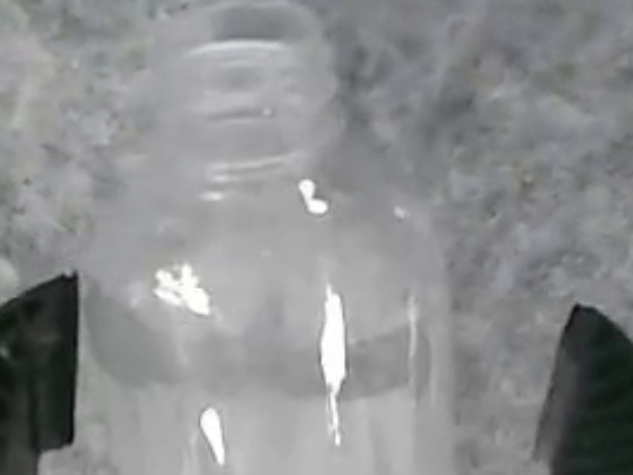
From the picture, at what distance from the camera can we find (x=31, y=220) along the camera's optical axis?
142mm

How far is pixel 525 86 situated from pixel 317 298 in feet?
0.121

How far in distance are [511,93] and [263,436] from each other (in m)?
0.056

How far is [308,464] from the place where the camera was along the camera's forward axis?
14.9cm

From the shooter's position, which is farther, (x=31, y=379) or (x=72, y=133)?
(x=72, y=133)

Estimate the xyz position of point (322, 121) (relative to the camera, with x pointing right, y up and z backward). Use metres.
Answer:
(0.001, 0.014, -0.131)

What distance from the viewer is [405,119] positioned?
13.5cm

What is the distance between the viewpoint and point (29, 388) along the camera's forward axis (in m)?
0.111

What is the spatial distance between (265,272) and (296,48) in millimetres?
29

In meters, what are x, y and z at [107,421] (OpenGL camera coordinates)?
(-0.029, -0.026, -0.150)

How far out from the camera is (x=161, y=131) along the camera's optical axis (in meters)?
0.132

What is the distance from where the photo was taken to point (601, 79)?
0.437ft

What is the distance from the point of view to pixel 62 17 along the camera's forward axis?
0.127m

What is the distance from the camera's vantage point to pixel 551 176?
14.0cm

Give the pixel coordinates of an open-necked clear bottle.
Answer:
(260, 362)

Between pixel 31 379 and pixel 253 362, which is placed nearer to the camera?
pixel 31 379
